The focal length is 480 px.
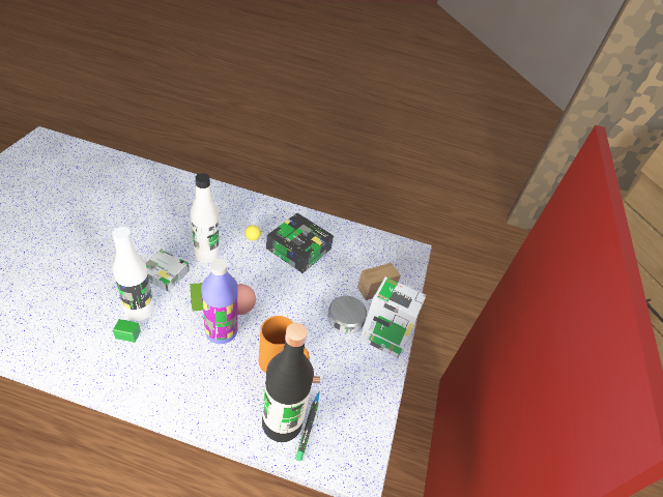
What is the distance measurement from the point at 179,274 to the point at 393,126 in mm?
2072

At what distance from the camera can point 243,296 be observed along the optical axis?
101.7 centimetres

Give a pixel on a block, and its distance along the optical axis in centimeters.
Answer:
[375, 278], 110.8 centimeters

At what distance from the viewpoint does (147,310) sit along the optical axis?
3.295 feet

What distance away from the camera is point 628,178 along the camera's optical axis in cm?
205.8

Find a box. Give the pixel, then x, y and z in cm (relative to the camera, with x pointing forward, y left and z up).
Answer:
(166, 269), at (107.8, 36.8, -4.7)

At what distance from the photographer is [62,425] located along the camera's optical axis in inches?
56.53

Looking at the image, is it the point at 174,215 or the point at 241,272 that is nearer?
the point at 241,272

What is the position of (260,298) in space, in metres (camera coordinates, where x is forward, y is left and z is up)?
(1.097, 0.161, -0.114)

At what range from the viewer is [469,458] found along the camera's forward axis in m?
1.117

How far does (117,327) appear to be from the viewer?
0.956 metres

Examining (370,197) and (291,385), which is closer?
(291,385)

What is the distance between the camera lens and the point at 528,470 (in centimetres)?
79.3

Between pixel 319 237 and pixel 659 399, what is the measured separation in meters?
0.783

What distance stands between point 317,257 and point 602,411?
27.71 inches

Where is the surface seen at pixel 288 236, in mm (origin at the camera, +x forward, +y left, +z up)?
(1175, 104, 29)

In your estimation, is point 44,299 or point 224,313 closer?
point 224,313

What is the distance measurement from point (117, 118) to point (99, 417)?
1660 millimetres

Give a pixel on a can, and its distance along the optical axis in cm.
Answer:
[346,315], 105.5 cm

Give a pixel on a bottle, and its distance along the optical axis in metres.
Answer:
(220, 303), 0.904 metres

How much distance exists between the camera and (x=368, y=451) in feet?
2.920
